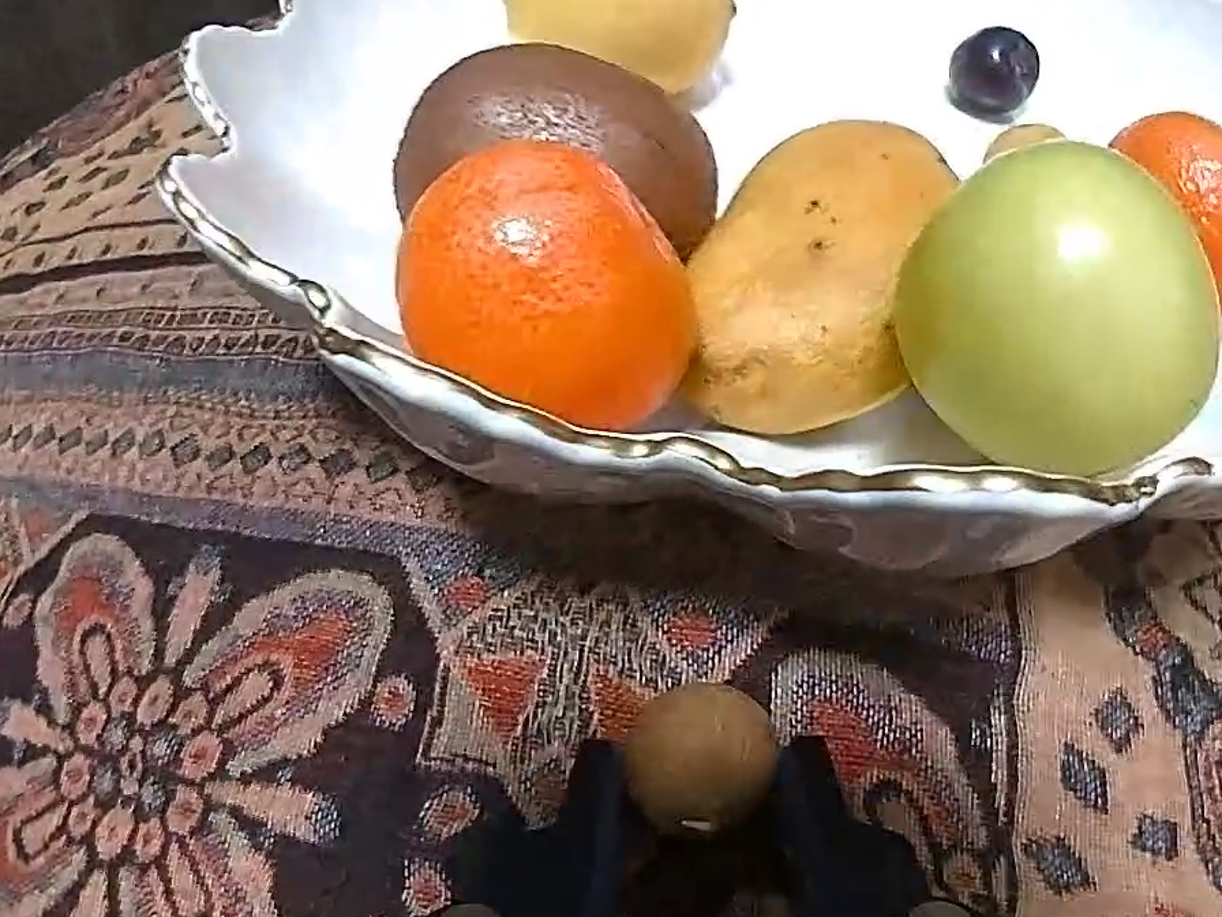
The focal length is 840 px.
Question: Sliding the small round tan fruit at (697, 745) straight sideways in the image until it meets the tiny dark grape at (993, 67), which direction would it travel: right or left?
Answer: Right.

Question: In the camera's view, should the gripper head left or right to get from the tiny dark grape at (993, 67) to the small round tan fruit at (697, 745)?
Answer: Left.

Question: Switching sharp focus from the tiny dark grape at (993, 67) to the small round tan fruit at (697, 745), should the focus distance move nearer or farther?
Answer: Nearer.

